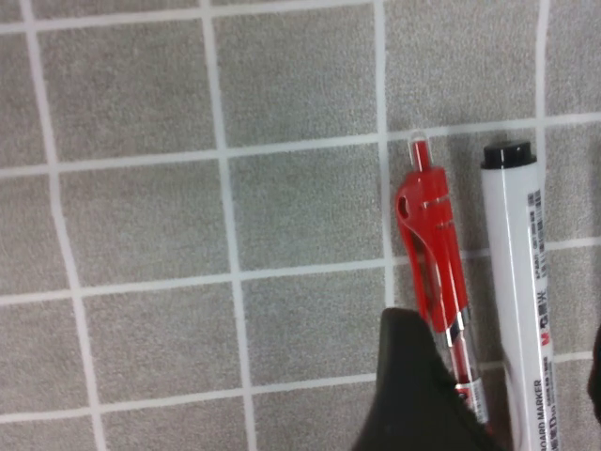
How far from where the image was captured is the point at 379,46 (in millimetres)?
164

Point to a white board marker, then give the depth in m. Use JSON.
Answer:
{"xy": [521, 272], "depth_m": 0.166}

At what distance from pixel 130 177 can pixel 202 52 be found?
41mm

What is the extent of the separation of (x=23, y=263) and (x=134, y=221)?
3.5 centimetres

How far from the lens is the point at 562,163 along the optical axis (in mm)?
174

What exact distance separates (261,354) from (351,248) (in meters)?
0.04

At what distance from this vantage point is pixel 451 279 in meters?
0.17

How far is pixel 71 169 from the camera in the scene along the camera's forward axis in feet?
0.54

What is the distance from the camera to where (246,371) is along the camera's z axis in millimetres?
180

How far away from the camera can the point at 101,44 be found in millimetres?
159

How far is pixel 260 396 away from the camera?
182mm

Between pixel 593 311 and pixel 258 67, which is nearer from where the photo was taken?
pixel 258 67

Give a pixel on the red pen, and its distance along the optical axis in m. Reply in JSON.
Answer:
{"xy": [432, 248], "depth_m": 0.166}

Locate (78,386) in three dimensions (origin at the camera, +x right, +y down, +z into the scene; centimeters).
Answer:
(-6.7, 4.7, 17.7)

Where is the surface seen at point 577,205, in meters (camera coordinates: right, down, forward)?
(0.087, -0.009, 0.177)

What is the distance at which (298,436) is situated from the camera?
0.19 metres

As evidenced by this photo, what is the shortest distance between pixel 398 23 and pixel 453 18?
0.02 metres
